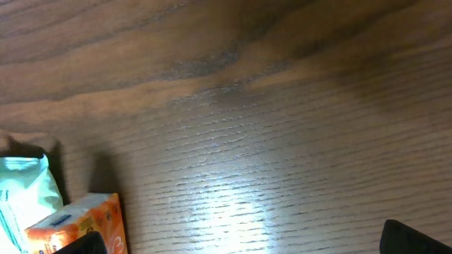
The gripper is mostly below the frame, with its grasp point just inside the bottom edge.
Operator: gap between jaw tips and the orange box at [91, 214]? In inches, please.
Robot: 4.1 inches
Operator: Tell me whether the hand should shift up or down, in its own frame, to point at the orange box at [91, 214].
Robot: down
